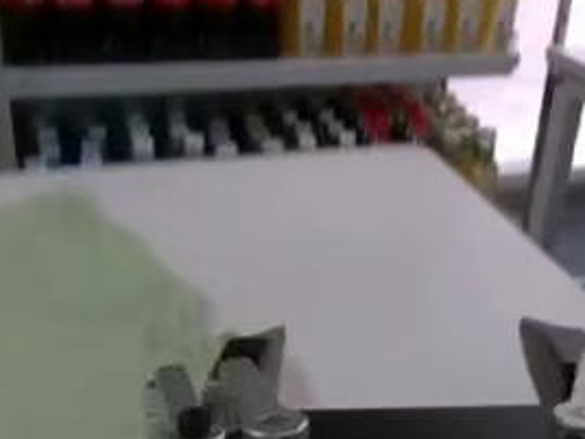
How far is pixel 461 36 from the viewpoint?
4.173 feet

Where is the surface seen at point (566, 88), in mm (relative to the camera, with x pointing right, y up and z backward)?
(456, 218, -1149)

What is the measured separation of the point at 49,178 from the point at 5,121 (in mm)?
565

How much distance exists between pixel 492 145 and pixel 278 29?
0.476 m

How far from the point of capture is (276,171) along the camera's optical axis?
67.2 centimetres

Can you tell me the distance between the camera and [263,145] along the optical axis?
1.275 metres

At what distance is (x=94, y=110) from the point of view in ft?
4.522

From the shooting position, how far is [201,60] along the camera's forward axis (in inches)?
46.75

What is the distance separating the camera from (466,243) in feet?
1.852

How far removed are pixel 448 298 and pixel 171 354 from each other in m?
0.189

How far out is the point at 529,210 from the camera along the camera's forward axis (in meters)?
1.283

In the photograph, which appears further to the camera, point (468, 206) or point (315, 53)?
point (315, 53)

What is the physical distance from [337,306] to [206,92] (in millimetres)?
1013

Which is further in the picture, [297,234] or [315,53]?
[315,53]

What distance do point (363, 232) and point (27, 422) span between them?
0.923ft

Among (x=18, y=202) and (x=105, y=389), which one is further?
(x=18, y=202)

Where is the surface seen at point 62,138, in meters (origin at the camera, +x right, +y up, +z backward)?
(-0.391, 0.141, -1.307)

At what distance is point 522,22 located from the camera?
187.2 cm

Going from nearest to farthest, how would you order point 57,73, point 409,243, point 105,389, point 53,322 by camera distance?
point 105,389 < point 53,322 < point 409,243 < point 57,73

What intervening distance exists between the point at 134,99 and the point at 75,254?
89.1cm

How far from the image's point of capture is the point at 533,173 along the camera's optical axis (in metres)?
1.316

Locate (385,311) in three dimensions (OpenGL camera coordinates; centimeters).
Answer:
(6.3, -6.1, -48.5)

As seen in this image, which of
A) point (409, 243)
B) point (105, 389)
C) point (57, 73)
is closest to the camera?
point (105, 389)
